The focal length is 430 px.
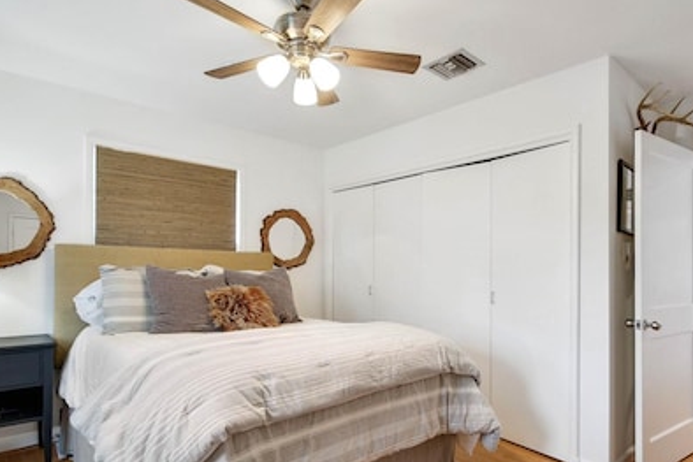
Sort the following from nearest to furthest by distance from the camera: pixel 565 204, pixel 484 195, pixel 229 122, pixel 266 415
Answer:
pixel 266 415
pixel 565 204
pixel 484 195
pixel 229 122

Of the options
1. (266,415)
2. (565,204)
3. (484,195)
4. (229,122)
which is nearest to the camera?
(266,415)

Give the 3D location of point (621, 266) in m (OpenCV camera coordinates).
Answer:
(1.68, 0.21, 2.39)

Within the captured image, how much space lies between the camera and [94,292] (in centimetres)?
297

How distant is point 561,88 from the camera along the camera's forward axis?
2.59 meters

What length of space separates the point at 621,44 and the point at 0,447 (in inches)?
175

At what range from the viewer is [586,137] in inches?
96.0

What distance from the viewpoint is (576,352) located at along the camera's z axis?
235 centimetres

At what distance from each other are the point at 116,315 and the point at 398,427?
1.82 m

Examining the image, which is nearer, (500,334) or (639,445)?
(639,445)

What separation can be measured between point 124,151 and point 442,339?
274cm

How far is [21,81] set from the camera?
3254mm

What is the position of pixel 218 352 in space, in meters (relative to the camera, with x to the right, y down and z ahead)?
(-0.52, 0.53, 1.91)

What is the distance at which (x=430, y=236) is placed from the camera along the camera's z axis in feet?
11.2

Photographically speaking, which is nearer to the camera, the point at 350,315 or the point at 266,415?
the point at 266,415

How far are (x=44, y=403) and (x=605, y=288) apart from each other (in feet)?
10.9

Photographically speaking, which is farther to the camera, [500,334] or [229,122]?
[229,122]

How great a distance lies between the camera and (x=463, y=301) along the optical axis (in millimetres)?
3099

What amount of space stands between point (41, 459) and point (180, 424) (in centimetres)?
209

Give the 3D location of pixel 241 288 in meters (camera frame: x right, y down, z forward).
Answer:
(-0.65, 0.40, 2.93)

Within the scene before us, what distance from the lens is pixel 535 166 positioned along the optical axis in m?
2.70

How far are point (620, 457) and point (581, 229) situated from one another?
1.39 m

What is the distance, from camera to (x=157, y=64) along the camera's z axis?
293 cm
